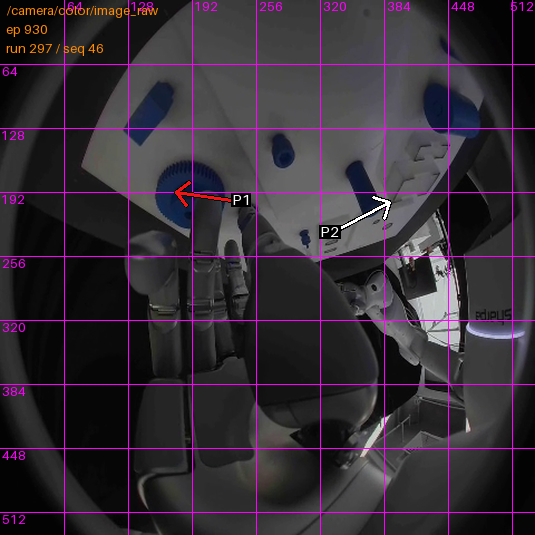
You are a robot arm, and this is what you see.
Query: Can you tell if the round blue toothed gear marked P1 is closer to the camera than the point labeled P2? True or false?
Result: True.
